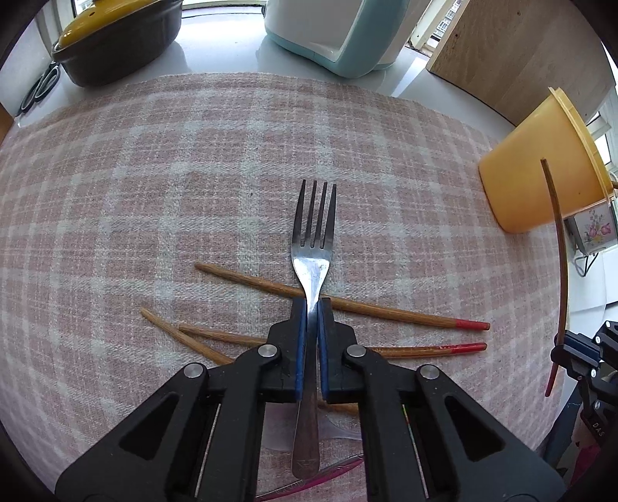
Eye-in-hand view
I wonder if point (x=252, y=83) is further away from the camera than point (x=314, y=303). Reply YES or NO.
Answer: YES
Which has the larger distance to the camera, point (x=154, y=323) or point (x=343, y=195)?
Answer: Farther: point (x=343, y=195)
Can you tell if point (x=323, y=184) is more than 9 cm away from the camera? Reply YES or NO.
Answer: YES
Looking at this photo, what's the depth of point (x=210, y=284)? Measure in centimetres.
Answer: It's about 11.9 cm away.
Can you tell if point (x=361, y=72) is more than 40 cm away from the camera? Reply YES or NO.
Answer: NO
